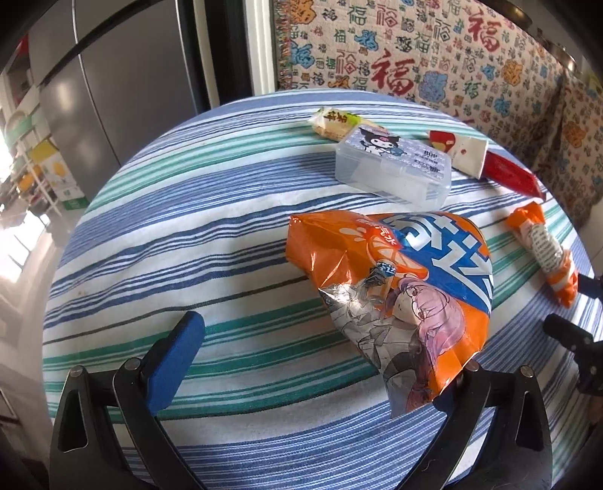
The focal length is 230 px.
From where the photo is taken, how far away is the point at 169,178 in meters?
0.178

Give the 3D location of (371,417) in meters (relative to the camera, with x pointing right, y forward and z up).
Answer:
(0.032, 0.079, -0.074)

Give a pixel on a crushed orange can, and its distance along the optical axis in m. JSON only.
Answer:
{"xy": [392, 287], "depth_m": 0.070}

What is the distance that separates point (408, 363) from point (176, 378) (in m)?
0.086

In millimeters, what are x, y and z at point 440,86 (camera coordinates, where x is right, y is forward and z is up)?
(359, 401, 411)

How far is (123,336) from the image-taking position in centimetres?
9.7

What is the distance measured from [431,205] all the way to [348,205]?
6.1cm

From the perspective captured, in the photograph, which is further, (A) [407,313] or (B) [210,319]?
(B) [210,319]

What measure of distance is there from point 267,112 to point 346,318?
27.2cm

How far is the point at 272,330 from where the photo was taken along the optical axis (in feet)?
0.344

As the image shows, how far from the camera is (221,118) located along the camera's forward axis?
254mm

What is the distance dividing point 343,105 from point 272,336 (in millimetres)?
306

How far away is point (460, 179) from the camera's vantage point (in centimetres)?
18.1

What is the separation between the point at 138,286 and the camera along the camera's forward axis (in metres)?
0.116

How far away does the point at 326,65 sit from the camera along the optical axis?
41.6cm

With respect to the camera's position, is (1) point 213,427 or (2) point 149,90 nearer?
(1) point 213,427

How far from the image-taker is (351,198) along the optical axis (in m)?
0.156

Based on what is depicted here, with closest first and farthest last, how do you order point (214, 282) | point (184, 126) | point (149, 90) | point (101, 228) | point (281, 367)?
point (281, 367)
point (214, 282)
point (101, 228)
point (184, 126)
point (149, 90)
